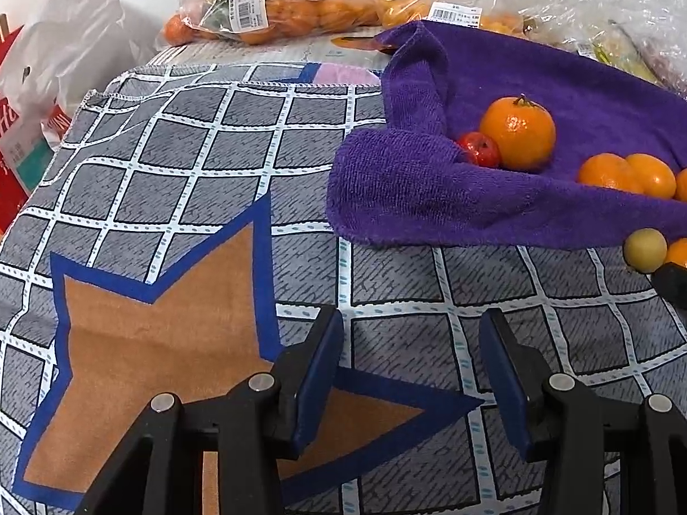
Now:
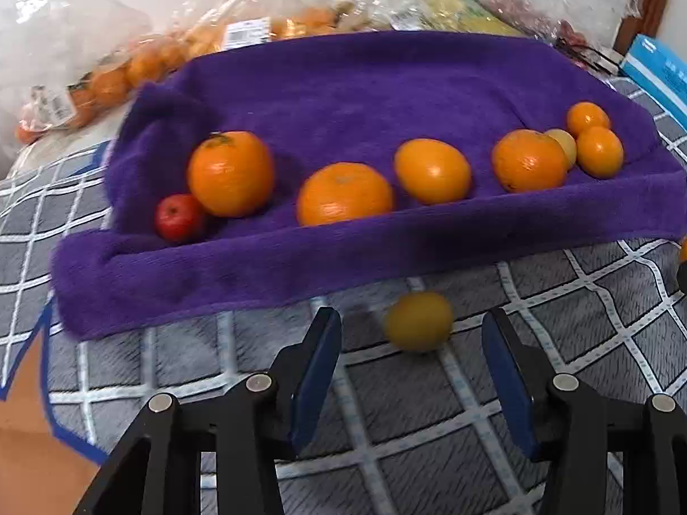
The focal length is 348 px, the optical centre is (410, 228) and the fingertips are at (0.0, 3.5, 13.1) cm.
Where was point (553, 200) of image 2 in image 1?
out of view
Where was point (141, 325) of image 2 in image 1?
[439, 241]
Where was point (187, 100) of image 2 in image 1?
[445, 54]
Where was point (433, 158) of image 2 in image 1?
[654, 170]
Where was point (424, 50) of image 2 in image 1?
[603, 82]
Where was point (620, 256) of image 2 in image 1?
out of view
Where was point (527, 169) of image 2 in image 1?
out of view
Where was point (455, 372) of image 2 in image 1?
[676, 317]
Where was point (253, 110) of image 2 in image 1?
[482, 86]
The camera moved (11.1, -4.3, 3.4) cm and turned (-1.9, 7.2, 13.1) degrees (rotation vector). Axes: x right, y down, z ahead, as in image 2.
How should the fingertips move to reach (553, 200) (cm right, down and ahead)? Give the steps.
Same point in image 1: out of view, so can't triangulate
Depth ≈ 14.3 cm
Right of the camera ≈ 6.2 cm
Down from the camera ≈ -1.2 cm
Offset = (right, down, depth) − fingertips = (6.2, -1.2, 14.3) − (0.0, 3.5, 13.1) = (6.2, -4.7, 1.2) cm
Would the fingertips close on that exact spot? no
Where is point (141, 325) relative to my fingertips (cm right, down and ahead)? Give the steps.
Same point in image 1: (439, 241)
Lens distortion: too large to triangulate
Depth ≈ 11.2 cm
Right of the camera ≈ -11.6 cm
Down from the camera ≈ 4.2 cm
Offset = (right, down, depth) − fingertips = (-11.6, 4.2, 11.2) − (0.0, 3.5, 13.1) = (-11.6, 0.7, -1.9) cm
Would the fingertips close on that exact spot? no
